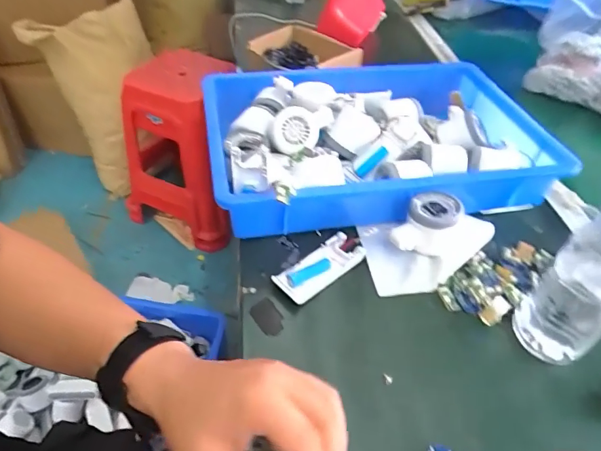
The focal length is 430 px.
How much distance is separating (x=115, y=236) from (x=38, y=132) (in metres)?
0.518

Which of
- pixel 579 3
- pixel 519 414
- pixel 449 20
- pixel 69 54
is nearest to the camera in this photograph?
pixel 519 414

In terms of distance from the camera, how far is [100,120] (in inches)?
56.18

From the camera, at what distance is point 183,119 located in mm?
1169

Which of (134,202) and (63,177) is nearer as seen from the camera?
(134,202)

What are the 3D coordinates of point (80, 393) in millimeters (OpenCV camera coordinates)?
(-444, 340, 872)

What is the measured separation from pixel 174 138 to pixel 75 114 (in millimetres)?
508

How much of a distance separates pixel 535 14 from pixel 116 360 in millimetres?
1034

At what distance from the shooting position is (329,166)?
498mm

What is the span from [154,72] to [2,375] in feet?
2.711

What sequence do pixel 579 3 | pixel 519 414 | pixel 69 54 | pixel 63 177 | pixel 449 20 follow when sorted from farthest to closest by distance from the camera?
pixel 63 177 → pixel 69 54 → pixel 449 20 → pixel 579 3 → pixel 519 414

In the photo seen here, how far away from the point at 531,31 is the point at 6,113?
1.643 metres

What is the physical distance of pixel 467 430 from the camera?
36.1 cm

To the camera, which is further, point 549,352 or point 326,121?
point 326,121

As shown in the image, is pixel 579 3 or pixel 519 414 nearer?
pixel 519 414

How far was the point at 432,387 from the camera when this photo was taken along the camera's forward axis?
38.7cm

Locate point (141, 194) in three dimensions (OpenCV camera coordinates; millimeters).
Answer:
(-517, -101, 1399)

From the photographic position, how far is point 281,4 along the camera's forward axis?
1068 mm

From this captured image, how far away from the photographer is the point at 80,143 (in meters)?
1.563

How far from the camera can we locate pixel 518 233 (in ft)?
1.775

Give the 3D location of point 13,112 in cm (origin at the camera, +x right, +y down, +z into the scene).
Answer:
(-100.9, -39.7, 151.4)

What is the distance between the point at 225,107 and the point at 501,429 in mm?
526

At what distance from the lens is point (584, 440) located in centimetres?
36.3
